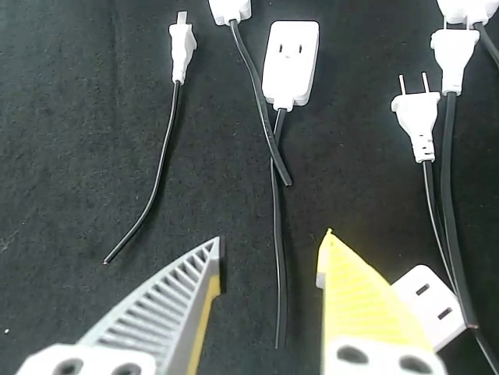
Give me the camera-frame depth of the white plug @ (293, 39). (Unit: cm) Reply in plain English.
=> The estimated depth of the white plug @ (293, 39) from the camera is 21.8 centimetres.
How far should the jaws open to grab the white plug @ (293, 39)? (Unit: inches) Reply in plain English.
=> To fit around the white plug @ (293, 39), the fingers should spread 1.2 inches.
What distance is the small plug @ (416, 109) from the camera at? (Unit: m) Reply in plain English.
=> The distance from the camera to the small plug @ (416, 109) is 0.200 metres.
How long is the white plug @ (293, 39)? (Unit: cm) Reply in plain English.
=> Based on the photo, the length of the white plug @ (293, 39) is estimated at 5.5 centimetres.
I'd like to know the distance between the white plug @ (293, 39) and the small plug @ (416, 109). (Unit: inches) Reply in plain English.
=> As the crow flies, the white plug @ (293, 39) to the small plug @ (416, 109) is 3.3 inches.
